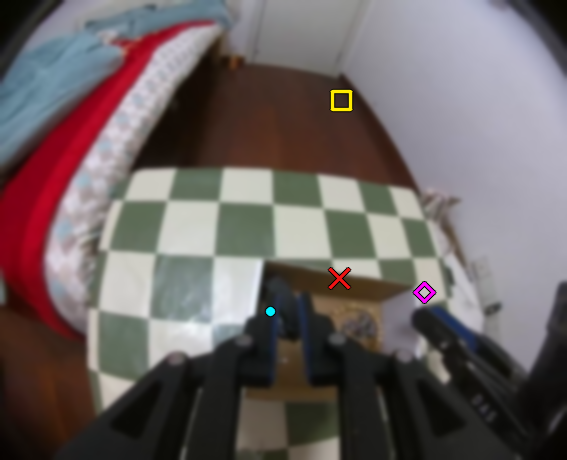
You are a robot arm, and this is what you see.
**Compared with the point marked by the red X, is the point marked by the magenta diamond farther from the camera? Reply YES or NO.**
YES.

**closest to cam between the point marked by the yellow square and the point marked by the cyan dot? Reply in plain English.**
The point marked by the cyan dot sits closer.

